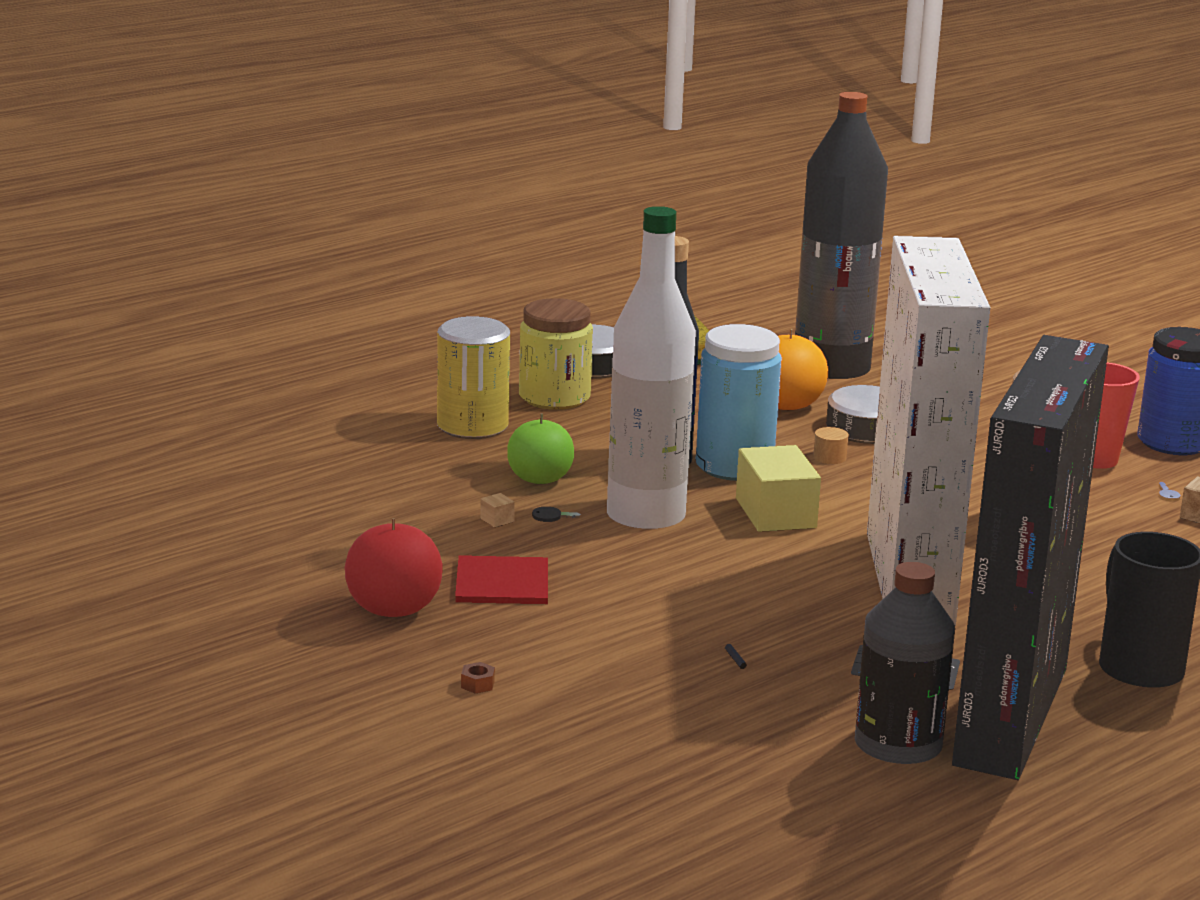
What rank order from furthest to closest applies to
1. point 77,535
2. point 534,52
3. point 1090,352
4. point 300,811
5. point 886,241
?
point 534,52 > point 886,241 > point 77,535 > point 1090,352 > point 300,811

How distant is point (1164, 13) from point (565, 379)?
2.41m

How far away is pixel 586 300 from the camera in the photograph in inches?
106.91

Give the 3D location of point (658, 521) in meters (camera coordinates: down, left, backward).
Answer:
(0.068, -0.055, -2.126)

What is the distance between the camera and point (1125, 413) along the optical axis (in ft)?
7.46

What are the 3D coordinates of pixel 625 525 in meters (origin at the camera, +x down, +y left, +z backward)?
(0.072, -0.024, -2.132)

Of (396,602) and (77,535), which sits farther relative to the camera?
(77,535)

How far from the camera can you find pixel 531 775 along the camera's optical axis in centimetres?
171.5

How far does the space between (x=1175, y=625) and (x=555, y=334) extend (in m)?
0.77

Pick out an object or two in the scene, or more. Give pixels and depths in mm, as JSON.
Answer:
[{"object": "bottle", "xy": [651, 389], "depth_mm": 2072}, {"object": "box", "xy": [927, 413], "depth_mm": 1886}]

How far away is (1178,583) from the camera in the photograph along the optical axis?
1.84 meters

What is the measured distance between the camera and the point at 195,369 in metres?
2.46

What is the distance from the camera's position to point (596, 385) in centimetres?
246.1

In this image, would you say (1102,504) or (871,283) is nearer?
(1102,504)

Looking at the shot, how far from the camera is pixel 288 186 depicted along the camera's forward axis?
122.31 inches

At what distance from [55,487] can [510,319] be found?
2.176 ft

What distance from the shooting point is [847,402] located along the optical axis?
2346 millimetres

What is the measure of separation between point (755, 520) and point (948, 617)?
423 mm
